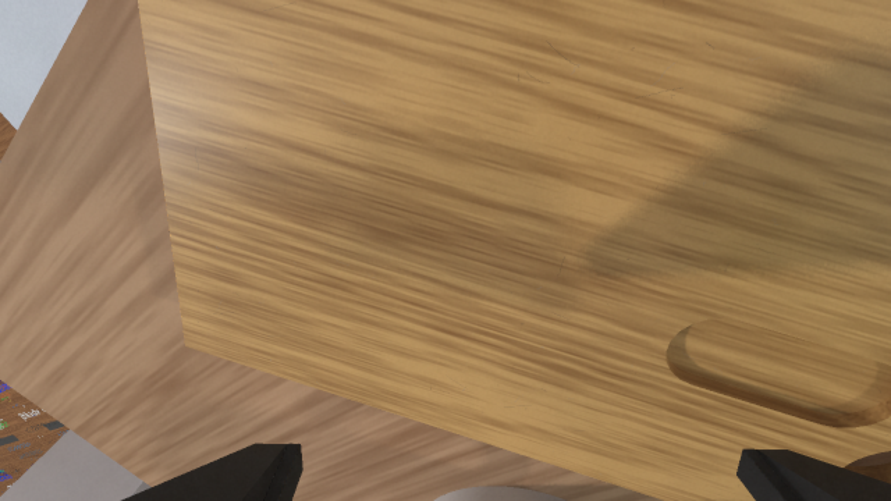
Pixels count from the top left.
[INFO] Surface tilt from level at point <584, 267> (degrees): 0
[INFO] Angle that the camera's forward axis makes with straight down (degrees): 34
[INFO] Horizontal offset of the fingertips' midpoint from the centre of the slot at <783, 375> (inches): 2
